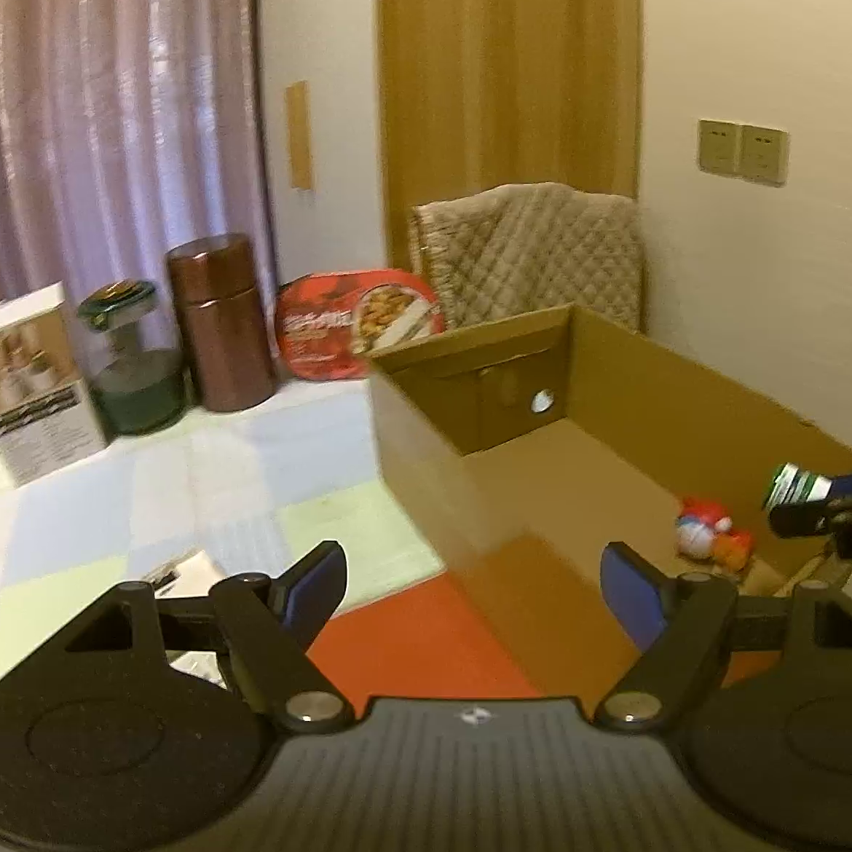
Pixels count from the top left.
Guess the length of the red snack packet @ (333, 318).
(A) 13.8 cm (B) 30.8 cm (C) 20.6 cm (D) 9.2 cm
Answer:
(C)
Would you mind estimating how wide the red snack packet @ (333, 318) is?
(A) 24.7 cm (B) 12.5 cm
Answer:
(B)
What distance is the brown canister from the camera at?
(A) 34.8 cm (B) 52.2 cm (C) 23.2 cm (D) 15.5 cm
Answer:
(B)
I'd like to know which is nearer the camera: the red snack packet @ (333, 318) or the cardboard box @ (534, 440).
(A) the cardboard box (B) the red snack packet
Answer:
(A)
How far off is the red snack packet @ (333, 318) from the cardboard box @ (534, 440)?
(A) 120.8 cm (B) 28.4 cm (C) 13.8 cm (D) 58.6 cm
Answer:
(B)
